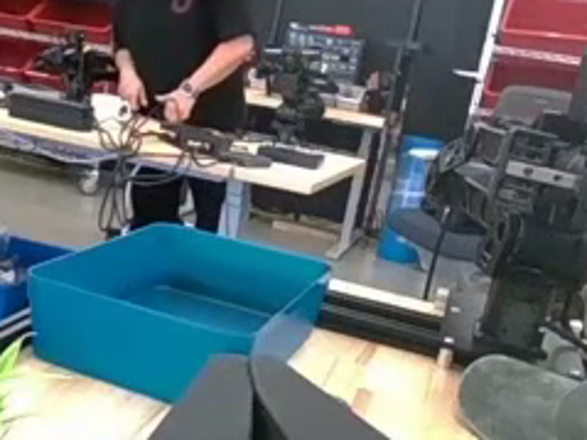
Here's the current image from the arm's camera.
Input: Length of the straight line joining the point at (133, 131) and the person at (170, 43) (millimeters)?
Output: 293 millimeters
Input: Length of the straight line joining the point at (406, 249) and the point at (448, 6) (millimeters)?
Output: 1174 millimeters
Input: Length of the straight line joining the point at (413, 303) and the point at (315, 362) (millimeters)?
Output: 210 millimeters
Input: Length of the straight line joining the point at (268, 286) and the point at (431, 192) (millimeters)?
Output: 286 millimeters
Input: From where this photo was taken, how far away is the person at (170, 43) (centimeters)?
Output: 235.9 centimeters
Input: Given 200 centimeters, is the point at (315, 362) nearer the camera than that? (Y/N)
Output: Y
